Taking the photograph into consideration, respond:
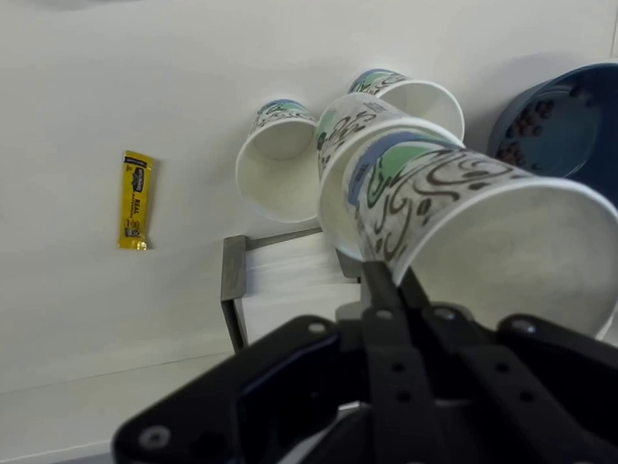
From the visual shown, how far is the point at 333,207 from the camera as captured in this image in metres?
0.268

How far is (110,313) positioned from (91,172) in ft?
0.577

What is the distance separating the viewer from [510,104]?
18.78 inches

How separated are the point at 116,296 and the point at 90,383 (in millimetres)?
134

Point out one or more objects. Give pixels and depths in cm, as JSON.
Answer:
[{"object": "held cup", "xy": [424, 193], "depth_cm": 16.8}]

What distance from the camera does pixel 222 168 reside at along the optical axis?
18.99 inches

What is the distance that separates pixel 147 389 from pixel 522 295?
493 mm

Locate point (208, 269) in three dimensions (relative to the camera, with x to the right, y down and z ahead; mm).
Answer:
(-113, 43, 541)

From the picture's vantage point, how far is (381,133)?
25.2 centimetres

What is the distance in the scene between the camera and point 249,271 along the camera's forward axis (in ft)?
1.574

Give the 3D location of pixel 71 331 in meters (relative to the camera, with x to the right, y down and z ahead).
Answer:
(-0.278, 0.117, 0.561)

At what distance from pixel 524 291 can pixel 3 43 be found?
43.9 centimetres

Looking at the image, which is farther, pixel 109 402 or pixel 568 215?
pixel 109 402

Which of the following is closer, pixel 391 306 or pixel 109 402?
pixel 391 306

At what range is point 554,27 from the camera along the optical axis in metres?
0.452

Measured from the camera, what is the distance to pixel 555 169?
1.722 feet

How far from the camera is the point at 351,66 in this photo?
448mm

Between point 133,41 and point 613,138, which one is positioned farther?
point 613,138
